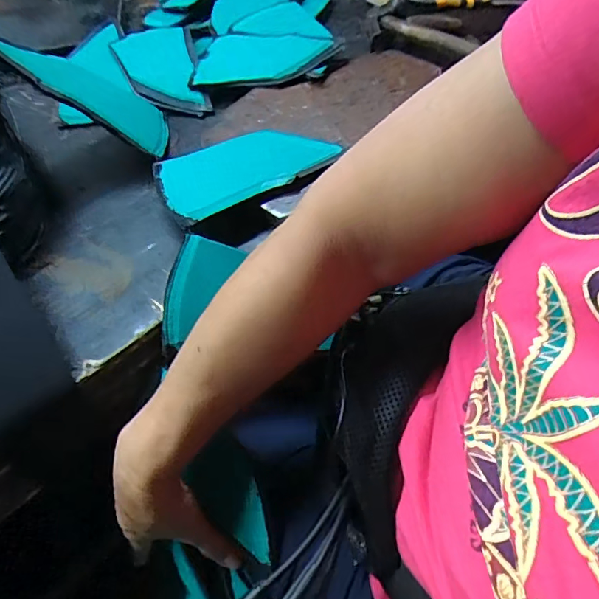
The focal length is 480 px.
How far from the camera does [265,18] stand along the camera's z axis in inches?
23.49

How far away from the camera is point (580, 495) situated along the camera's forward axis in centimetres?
15.8

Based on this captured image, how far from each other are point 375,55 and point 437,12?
0.436 feet

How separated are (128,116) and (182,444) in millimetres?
338

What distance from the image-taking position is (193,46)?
2.036ft

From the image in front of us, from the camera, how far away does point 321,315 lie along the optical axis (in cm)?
30.3

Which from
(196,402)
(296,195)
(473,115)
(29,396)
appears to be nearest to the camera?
(473,115)

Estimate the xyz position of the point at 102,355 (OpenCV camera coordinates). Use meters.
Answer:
(-0.150, 0.043, 0.366)

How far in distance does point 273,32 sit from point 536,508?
0.573m

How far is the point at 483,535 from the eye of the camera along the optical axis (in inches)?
7.82

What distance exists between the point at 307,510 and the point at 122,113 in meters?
0.409

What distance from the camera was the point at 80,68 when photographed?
0.509m

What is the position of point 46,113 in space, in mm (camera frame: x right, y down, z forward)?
(-300, -221, 566)

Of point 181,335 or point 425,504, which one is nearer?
point 425,504

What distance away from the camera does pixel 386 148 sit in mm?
249

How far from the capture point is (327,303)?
0.978 feet

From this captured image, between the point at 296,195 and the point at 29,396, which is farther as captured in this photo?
the point at 296,195

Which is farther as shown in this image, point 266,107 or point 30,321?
point 266,107

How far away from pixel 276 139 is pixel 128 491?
327mm

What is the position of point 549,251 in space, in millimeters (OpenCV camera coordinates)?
(100, -19, 191)

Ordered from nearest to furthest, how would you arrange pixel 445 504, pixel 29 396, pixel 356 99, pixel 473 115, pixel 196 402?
pixel 473 115 < pixel 445 504 < pixel 196 402 < pixel 29 396 < pixel 356 99

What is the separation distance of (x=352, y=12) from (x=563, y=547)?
25.61 inches

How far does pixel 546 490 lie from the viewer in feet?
0.561
